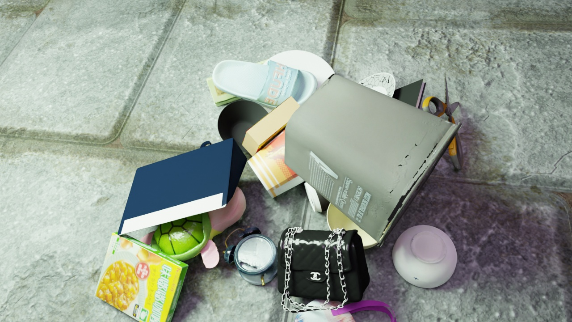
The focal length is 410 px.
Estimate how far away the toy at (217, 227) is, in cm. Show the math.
Edge pixels: (143, 242), (242, 191)
True span ~ 22.2 cm
Apparent span = sqrt((242 - 143)**2 + (242 - 191)**2) = 111 px
Depth = focal length * true span / apparent span = 410 * 22.2 / 111 = 82.0 cm
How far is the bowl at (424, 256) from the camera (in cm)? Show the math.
Edge pixels: (392, 256), (457, 256)
True span ~ 11.8 cm
Apparent span = 457 - 392 = 65 px
Depth = focal length * true span / apparent span = 410 * 11.8 / 65 = 74.4 cm
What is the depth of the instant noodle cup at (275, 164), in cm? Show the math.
Edge pixels: (267, 143), (294, 187)
True span ~ 10.6 cm
Apparent span = sqrt((294 - 267)**2 + (187 - 143)**2) = 52 px
Depth = focal length * true span / apparent span = 410 * 10.6 / 52 = 83.6 cm
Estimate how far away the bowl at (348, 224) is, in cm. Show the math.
Edge pixels: (327, 208), (373, 246)
True span ~ 11.4 cm
Apparent span = sqrt((373 - 327)**2 + (246 - 208)**2) = 60 px
Depth = focal length * true span / apparent span = 410 * 11.4 / 60 = 77.9 cm
